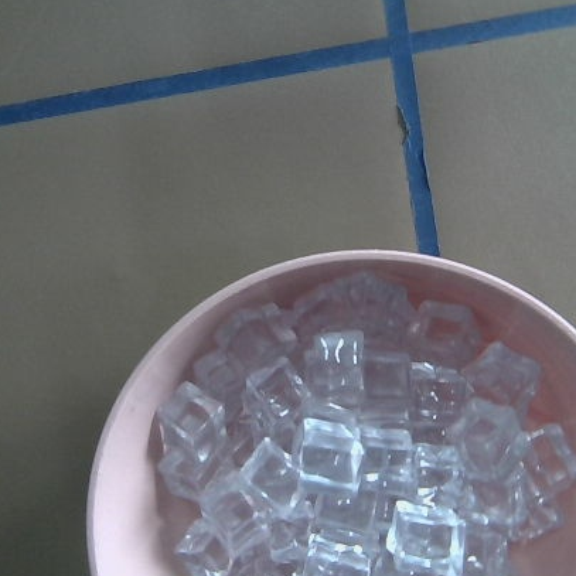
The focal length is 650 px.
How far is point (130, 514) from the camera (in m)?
0.263
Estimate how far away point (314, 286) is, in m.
0.271
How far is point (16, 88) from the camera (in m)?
0.336
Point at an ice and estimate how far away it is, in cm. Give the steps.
Position in the image: (503, 377)
Edge pixels: (474, 360), (534, 394)
Apparent span = sqrt((534 - 474)^2 + (394 - 360)^2) = 69 px
True span ≈ 2.8 cm
Depth = focal length * true span / apparent span = 650 * 2.8 / 69 = 26.4 cm
